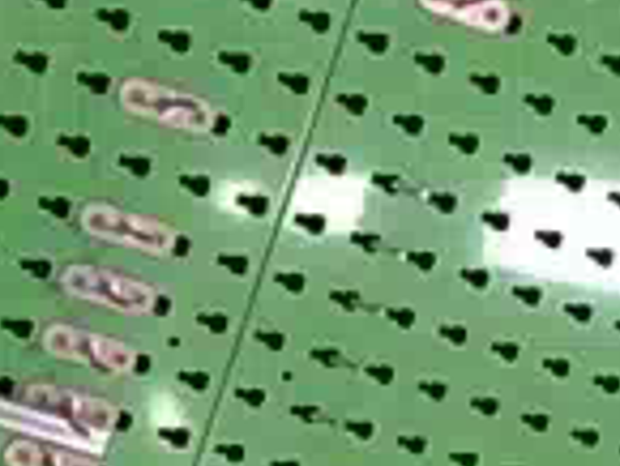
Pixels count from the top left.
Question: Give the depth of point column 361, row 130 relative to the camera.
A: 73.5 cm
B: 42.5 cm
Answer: A

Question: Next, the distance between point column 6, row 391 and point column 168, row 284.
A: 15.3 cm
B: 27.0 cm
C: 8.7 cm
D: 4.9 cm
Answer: A

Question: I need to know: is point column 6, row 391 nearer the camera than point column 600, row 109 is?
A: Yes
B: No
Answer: A

